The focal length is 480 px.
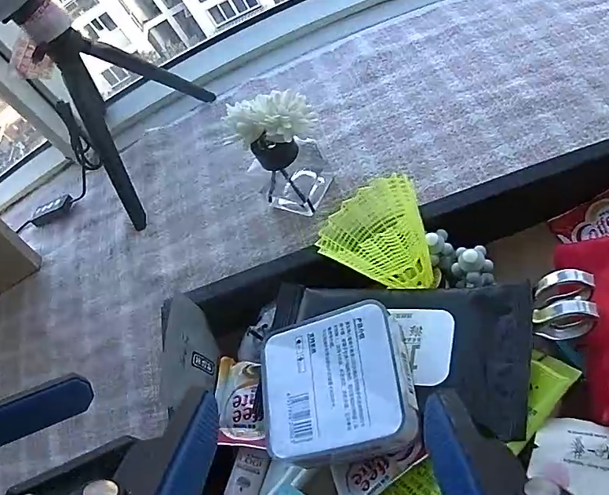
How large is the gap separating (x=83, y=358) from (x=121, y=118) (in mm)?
260

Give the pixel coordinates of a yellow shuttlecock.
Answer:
[386,233]

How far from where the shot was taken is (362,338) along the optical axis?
20.8 cm

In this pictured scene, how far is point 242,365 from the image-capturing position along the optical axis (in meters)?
0.27

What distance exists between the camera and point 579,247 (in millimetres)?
227

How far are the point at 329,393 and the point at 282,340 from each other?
0.127 ft

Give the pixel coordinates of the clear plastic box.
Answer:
[333,386]

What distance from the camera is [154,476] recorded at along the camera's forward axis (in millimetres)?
79

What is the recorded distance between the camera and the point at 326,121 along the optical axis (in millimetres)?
390

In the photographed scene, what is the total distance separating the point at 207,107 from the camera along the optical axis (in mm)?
459

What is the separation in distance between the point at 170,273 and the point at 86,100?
0.513 ft

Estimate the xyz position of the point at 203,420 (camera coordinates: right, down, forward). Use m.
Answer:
(-0.023, 0.039, 0.104)

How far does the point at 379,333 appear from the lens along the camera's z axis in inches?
8.10

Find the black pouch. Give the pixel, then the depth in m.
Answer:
(492, 354), 0.199 m

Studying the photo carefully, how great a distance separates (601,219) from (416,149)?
143 millimetres

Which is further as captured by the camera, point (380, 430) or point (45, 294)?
point (45, 294)

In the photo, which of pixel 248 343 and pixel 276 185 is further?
pixel 276 185

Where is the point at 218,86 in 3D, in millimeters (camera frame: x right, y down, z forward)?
(-88, -164, 470)

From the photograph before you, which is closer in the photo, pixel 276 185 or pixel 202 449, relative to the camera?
pixel 202 449

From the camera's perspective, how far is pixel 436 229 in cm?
26.8
